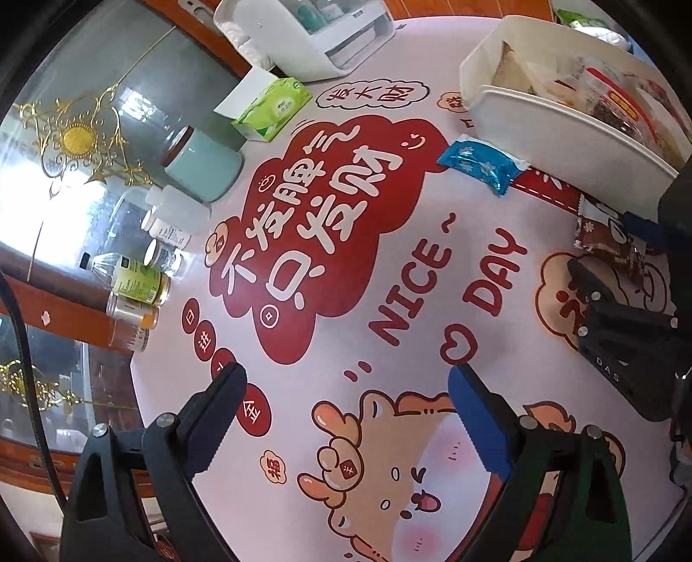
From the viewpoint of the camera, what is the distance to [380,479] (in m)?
0.177

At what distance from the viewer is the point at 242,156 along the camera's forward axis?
0.451m

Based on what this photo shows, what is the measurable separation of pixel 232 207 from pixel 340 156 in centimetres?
20.5

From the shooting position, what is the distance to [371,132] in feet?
0.967

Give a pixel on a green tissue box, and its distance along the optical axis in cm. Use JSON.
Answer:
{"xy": [272, 108], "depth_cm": 36.9}

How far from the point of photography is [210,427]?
0.245 ft

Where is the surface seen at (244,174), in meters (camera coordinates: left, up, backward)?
(0.178, 0.213, -0.418)

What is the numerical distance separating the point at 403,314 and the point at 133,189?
1.779 ft

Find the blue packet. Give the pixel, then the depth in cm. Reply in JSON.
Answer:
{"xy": [480, 164], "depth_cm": 18.9}

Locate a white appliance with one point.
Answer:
(311,38)

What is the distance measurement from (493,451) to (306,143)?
413mm

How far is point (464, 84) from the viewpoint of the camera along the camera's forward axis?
0.516 feet

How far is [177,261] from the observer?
44.4 cm

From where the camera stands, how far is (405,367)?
0.198 meters

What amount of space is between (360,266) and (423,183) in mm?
104

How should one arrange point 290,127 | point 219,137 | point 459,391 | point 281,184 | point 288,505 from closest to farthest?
point 459,391 → point 288,505 → point 281,184 → point 290,127 → point 219,137

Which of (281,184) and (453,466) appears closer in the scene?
(453,466)

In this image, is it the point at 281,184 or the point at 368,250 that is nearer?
the point at 368,250

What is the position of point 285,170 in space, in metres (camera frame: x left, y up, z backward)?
(0.087, 0.181, -0.355)

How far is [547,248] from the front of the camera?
16.4 cm
